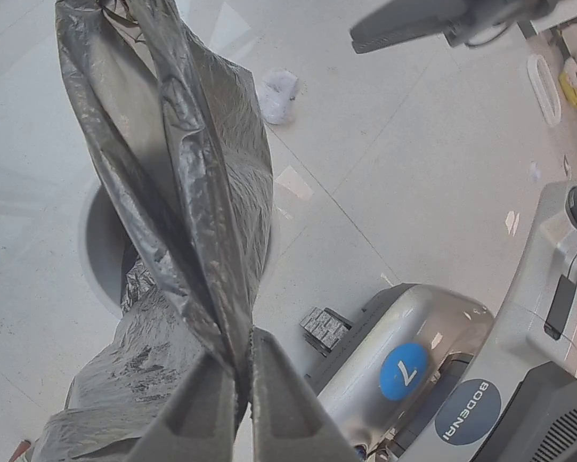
Prompt: Between the spot at [319, 14] and the spot at [285, 87], what's the distance?
a. 324mm
b. 612mm
c. 1156mm
Response: a

Prompt: Between the spot at [283, 115] and the spot at [431, 68], what's the distance?
a. 362mm
b. 2004mm
c. 640mm
d. 1132mm
Response: c

Prompt: Between the spot at [252, 37] and the spot at [344, 141], what's the distance?
a. 332mm
b. 157mm
Response: a

